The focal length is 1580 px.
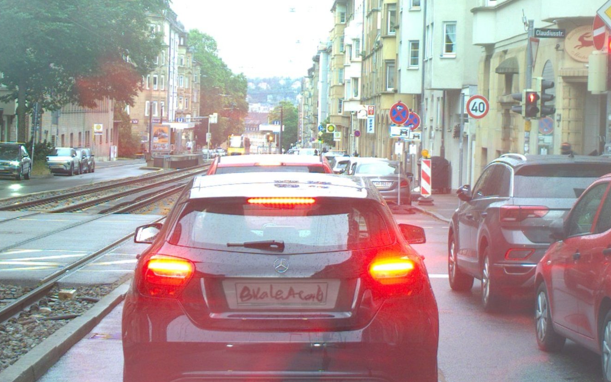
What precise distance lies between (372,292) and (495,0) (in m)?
41.9

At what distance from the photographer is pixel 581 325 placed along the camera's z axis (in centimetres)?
1146

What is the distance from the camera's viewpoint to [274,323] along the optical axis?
843 centimetres

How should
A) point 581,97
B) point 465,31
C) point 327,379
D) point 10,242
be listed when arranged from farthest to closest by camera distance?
point 465,31 > point 581,97 > point 10,242 > point 327,379

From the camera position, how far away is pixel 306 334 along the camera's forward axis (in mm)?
8444

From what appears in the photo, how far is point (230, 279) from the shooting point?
8.39m

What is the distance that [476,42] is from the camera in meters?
57.6

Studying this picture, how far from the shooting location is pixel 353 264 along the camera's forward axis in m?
8.42

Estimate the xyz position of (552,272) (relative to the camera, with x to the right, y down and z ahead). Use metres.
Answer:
(1.96, 0.64, 12.50)

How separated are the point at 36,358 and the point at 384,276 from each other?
364cm

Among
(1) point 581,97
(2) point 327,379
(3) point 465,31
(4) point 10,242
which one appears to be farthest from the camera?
(3) point 465,31

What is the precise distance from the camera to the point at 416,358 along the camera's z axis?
8.40m

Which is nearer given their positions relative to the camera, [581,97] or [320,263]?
[320,263]

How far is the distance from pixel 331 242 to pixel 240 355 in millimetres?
766

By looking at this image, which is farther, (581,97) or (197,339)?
(581,97)

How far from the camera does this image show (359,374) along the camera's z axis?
832 cm

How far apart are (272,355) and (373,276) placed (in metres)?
0.69

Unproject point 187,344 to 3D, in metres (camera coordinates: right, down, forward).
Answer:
(-0.63, 0.82, 8.46)

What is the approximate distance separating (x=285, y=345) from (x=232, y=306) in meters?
0.35

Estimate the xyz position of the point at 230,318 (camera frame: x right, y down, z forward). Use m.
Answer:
(-0.40, 0.68, 8.43)

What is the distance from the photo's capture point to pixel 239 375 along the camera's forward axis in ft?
27.2

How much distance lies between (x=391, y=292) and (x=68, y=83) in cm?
7234
